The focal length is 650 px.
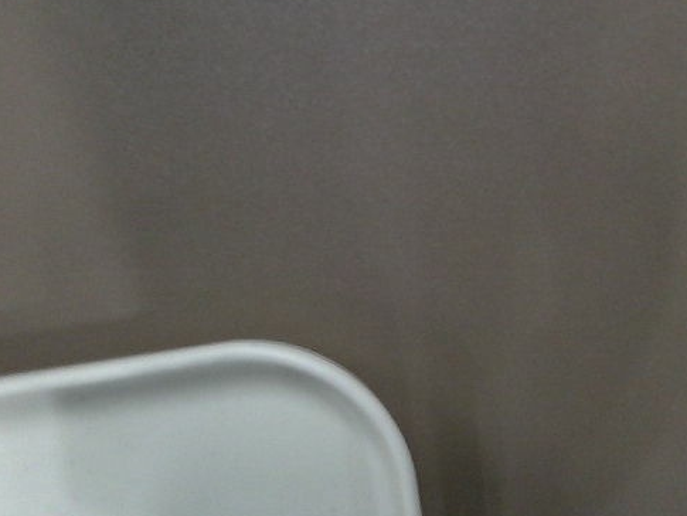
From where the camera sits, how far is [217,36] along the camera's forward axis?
135mm

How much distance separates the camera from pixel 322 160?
5.45 inches

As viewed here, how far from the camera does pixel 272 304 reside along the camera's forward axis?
144mm

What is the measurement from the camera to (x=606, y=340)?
14.2cm

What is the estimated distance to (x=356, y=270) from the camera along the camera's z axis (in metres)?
0.142

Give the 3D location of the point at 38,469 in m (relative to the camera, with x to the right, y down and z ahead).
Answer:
(-0.068, 0.047, 0.148)

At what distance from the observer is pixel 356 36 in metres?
0.134

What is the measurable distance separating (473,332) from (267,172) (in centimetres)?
5.7

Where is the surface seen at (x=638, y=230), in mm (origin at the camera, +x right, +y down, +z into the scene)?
(63, -6, 138)

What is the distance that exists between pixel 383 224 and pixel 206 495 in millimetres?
72

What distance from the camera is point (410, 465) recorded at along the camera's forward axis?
0.145m

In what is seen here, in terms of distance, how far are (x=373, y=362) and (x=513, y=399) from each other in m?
0.033

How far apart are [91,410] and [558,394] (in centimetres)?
10.4

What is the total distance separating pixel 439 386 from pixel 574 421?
32 mm

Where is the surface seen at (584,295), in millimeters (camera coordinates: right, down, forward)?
(53, 8, 140)

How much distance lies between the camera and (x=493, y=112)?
5.32 inches

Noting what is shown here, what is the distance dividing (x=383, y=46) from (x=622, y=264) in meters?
0.069

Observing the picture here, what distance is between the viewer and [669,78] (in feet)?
0.435
